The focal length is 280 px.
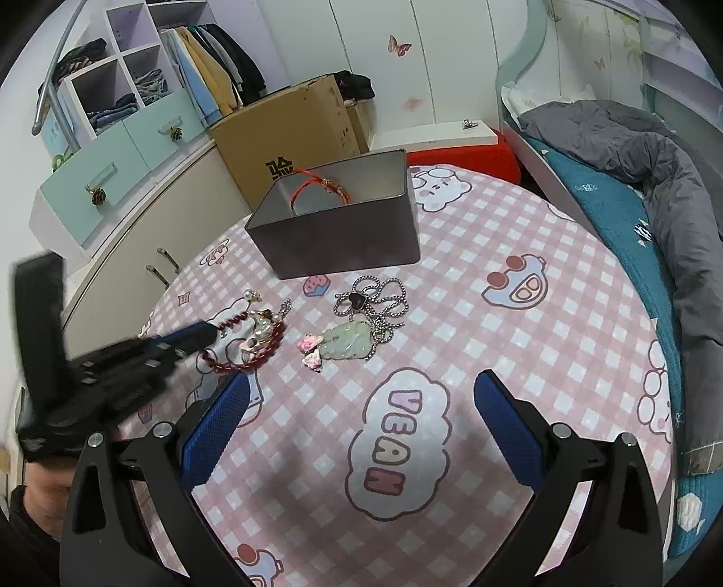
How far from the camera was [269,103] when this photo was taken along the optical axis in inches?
28.16

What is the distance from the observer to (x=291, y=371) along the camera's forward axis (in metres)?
0.201

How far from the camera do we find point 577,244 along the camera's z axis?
197 mm

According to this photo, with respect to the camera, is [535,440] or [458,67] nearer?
[535,440]

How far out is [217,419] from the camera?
3.13 inches

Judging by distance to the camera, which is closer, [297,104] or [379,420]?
[379,420]

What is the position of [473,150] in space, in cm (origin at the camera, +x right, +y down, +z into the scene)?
(52.1, -66.6, 109.2)

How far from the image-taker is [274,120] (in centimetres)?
76.8

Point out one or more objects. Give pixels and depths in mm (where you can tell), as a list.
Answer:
- round table [564,342]: 152 mm
- silver chain [377,300]
- cardboard box [289,135]: 814 mm
- grey tin box [343,239]: 223 mm
- red cord bracelet [316,185]
- grey duvet [654,171]

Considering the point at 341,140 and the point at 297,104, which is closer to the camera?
the point at 297,104

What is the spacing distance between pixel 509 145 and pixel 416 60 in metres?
0.664

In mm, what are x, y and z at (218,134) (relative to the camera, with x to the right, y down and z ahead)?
(-522, -585, 805)

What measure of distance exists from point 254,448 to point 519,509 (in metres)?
0.176

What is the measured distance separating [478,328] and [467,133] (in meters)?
1.312

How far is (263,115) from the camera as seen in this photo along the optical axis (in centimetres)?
75.2

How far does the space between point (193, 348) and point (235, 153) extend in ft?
3.167

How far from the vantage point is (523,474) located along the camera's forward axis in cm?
6.1

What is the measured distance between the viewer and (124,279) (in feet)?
1.796
